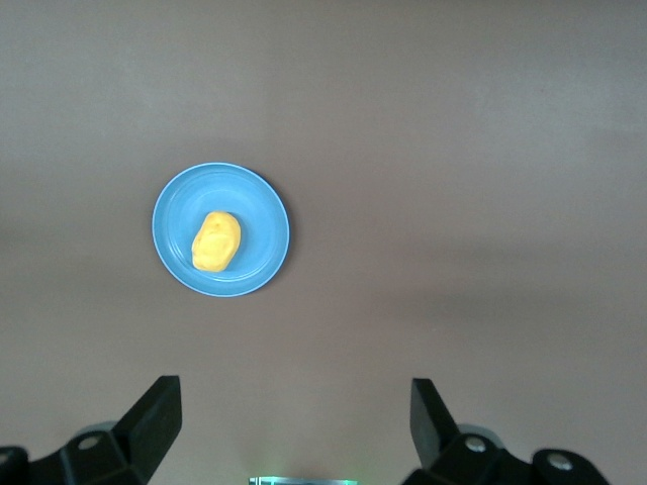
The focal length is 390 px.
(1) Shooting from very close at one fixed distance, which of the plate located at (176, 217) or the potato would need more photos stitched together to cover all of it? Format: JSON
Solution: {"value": "the plate"}
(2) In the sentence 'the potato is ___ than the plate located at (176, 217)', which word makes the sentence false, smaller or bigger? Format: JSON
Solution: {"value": "bigger"}
